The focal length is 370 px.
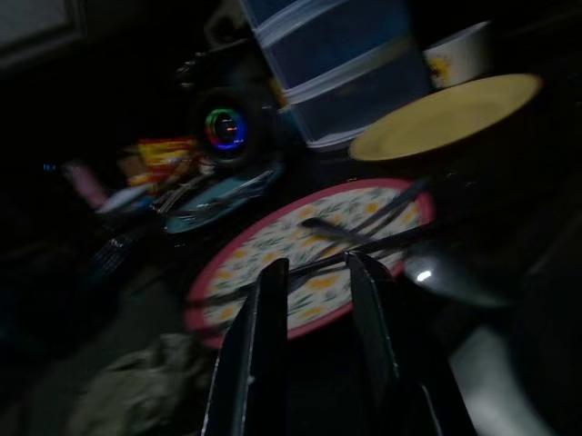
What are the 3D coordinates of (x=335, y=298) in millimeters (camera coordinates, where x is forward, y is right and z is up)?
(247, 31, -58)

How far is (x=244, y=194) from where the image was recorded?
596 mm

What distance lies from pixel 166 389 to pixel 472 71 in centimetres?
57.0

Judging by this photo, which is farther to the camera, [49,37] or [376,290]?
[49,37]

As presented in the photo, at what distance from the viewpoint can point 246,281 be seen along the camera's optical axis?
329 millimetres

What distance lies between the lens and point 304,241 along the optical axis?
34.6 cm

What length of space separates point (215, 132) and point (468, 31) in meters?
0.444

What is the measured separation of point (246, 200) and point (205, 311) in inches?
11.55

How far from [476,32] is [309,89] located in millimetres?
255

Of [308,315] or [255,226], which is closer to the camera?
[308,315]

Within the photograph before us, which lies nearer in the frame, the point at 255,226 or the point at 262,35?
the point at 255,226

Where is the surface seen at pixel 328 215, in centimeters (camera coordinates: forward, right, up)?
(36.3, 3.9, -0.4)

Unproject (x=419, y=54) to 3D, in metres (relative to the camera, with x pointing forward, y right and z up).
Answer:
(0.552, 0.197, 0.235)

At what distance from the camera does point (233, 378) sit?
67 mm

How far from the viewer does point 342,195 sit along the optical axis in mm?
371

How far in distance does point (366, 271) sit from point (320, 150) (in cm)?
58.0

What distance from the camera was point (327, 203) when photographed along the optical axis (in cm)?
37.7

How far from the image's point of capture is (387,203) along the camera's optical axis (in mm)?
323

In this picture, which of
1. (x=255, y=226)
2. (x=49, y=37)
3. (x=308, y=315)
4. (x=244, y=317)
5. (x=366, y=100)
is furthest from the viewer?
(x=49, y=37)

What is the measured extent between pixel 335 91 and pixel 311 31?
0.307 ft

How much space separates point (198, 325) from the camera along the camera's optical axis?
29.3 centimetres

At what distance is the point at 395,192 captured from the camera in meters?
0.331

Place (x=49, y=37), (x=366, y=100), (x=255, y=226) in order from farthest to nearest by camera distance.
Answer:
(x=49, y=37)
(x=366, y=100)
(x=255, y=226)
